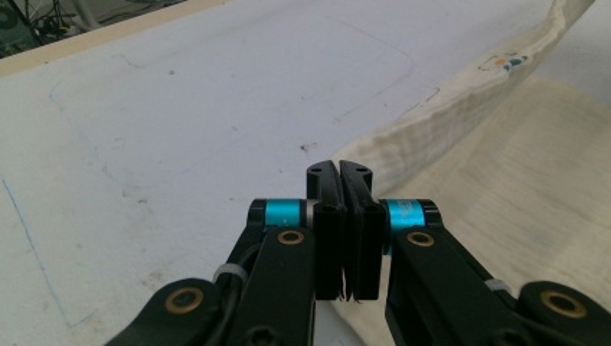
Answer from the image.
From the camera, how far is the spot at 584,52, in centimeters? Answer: 33.3 centimeters.
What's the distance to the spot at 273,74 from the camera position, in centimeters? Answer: 29.4 centimeters.
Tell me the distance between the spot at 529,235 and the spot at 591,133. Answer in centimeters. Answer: 13.2 centimeters.
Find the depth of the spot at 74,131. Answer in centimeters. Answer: 24.0 centimeters.
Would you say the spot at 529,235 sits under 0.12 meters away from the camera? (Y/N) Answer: N.
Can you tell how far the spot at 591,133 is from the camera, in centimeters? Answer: 25.2 centimeters.
